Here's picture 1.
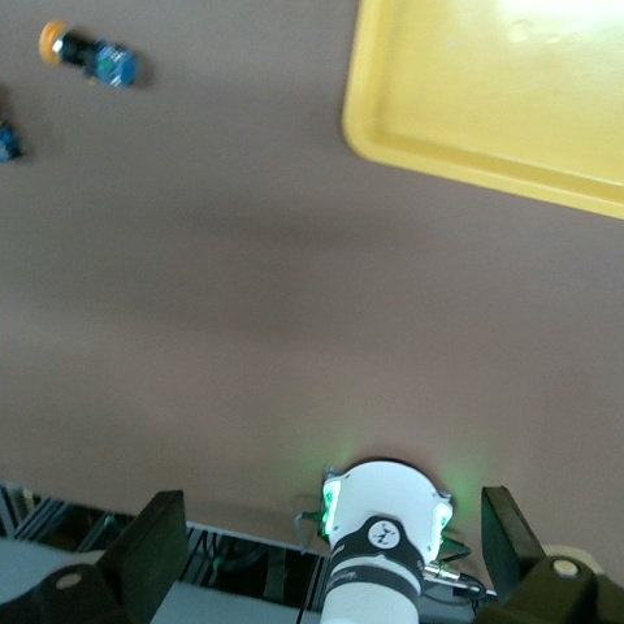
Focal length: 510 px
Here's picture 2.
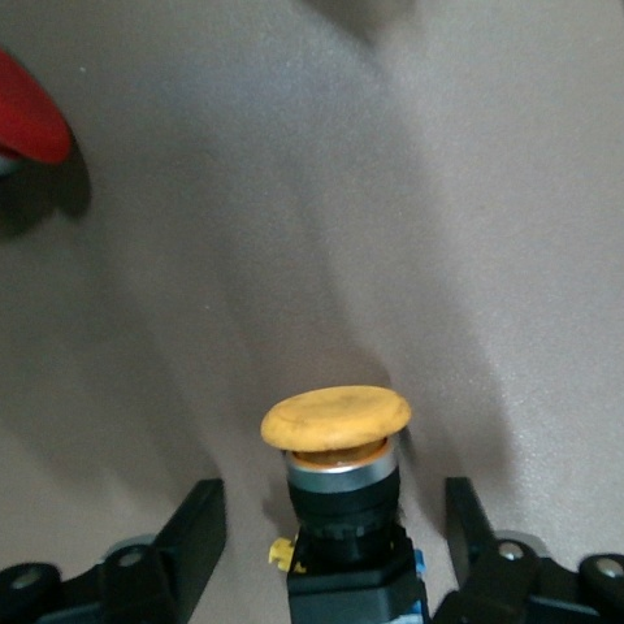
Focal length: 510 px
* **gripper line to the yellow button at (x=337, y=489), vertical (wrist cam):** up: 0.9 inches
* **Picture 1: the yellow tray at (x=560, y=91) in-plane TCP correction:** right: 7.5 inches and up: 8.9 inches
